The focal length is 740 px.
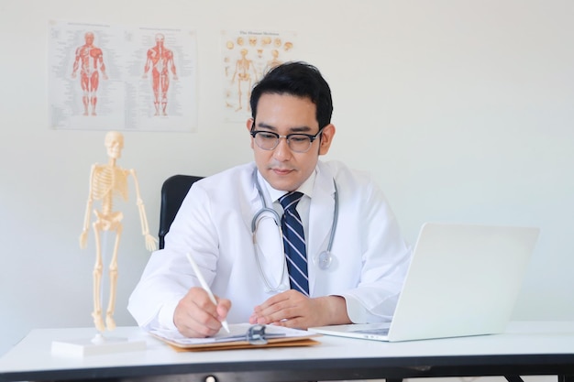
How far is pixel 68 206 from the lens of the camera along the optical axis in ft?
9.40

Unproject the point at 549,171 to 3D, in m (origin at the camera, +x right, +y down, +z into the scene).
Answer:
(1.18, -0.09, 3.32)

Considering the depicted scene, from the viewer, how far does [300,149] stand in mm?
2213

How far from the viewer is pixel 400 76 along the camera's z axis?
10.4ft

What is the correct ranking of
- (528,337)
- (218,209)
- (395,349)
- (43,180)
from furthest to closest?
(43,180)
(218,209)
(528,337)
(395,349)

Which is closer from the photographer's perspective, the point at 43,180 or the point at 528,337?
the point at 528,337

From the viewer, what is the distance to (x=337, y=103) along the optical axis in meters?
3.12

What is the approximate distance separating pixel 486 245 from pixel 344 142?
1619 millimetres

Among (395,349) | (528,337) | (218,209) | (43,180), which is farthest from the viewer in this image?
(43,180)

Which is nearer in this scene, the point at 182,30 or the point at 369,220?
the point at 369,220

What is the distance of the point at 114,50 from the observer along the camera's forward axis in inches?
114

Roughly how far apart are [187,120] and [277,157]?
35.5 inches

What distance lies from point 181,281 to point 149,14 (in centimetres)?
143

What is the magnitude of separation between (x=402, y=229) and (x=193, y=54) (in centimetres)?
115

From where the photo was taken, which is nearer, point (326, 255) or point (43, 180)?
point (326, 255)

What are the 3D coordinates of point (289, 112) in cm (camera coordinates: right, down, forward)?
(1, -24, 220)

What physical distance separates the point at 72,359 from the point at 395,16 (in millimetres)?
2338

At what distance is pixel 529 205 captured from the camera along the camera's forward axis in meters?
3.29

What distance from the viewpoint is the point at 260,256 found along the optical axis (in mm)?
2193

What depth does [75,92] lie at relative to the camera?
2869 millimetres

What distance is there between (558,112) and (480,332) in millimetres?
1956

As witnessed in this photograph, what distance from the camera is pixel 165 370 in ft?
3.91

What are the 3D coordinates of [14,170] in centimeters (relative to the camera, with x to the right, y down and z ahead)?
(-104, -8, 281)
